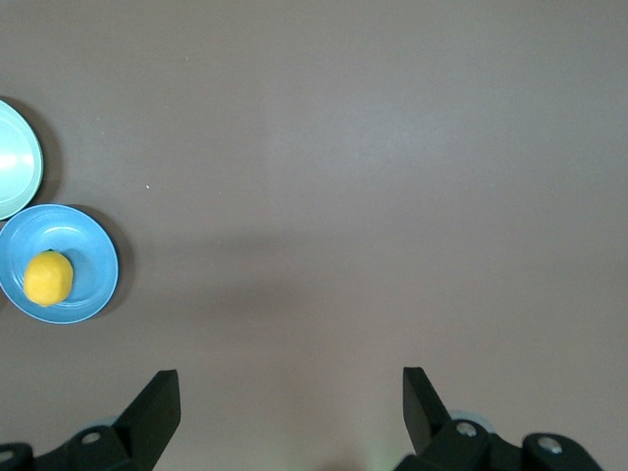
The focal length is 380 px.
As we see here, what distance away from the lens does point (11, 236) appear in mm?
599

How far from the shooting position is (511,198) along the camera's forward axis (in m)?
0.616

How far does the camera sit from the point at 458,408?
676mm

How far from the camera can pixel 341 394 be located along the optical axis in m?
0.671

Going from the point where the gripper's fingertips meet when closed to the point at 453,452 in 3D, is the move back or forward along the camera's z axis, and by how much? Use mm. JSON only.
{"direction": "back", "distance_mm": 69}

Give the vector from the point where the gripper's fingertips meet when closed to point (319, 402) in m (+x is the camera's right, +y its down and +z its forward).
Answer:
(0.016, 0.235, 0.509)

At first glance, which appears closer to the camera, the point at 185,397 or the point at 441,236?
the point at 441,236

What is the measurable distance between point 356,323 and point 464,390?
0.232 meters

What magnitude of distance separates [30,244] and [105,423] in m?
0.340

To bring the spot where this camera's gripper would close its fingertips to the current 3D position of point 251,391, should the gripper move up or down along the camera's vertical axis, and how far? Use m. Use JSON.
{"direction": "down", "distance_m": 0.212}

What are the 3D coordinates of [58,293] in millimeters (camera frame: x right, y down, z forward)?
(-399, 88, 582)

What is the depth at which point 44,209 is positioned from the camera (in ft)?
1.946

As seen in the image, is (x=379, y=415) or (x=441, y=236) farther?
(x=379, y=415)

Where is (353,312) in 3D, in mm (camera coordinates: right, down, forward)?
(63, 128, 646)

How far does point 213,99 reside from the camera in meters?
0.589

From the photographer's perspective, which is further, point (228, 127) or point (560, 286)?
point (560, 286)

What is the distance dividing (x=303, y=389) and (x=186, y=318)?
238 mm

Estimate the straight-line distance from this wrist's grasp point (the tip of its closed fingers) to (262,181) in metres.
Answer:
0.477

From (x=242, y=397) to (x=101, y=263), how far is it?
332 mm

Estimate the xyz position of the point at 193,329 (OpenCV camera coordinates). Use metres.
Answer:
(-0.210, 0.158, 0.650)

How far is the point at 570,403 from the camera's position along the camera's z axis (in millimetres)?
676

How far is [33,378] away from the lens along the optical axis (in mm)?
663

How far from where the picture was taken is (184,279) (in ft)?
2.085

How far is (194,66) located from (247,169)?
0.575 ft

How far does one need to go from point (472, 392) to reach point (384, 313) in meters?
0.219
